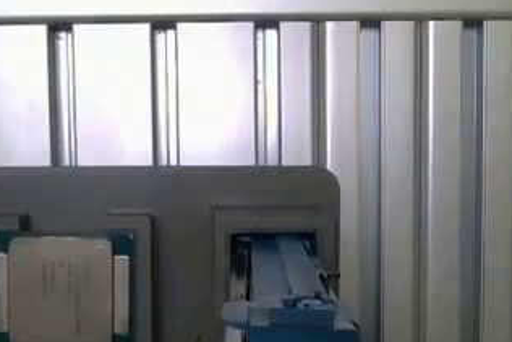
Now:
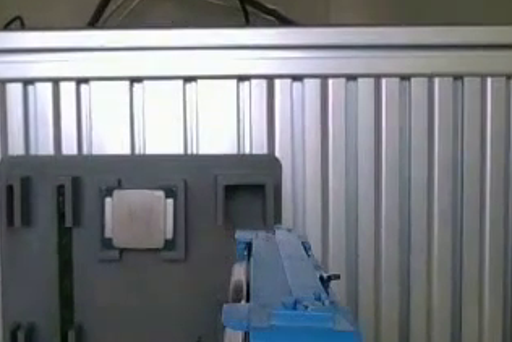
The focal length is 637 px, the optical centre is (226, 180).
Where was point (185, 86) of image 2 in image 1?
[155, 36]
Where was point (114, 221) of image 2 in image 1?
[11, 300]
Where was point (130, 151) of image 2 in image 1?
[50, 159]
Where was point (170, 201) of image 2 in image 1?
[124, 260]
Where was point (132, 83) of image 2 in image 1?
[52, 30]
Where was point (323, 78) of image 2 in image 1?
[418, 22]
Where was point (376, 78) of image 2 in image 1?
out of view
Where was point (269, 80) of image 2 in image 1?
[317, 24]
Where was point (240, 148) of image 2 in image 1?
[259, 153]
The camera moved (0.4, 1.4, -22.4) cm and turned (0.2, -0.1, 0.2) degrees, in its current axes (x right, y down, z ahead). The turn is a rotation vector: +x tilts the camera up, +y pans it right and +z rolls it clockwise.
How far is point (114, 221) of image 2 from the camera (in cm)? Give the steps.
Same point in image 1: (11, 300)
Lens distortion: small
Without the rotation = (11, 300) rotated by (-0.2, 0.1, -0.2) degrees = (13, 303)
Parallax in x = 13 - 114 = -101 px
Pixels from centre = 13 - 226 = -213 px
Depth = (focal length * move right - pixels from centre * move ahead) / parallax = (637 * 0.4 - (-213) * (-22.4)) / (-101) = (254.8 - 4771.2) / (-101) = -4516.4 / (-101) = 44.7 cm
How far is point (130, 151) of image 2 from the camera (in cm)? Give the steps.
Same point in image 1: (50, 159)
Lens distortion: small
Without the rotation = (50, 159) rotated by (-0.2, 0.1, -0.2) degrees = (51, 162)
Parallax in x = 51 - 130 = -79 px
Pixels from centre = 51 - 226 = -175 px
Depth = (focal length * move right - pixels from centre * move ahead) / parallax = (637 * 0.4 - (-175) * (-22.4)) / (-79) = (254.8 - 3920) / (-79) = -3665.2 / (-79) = 46.4 cm
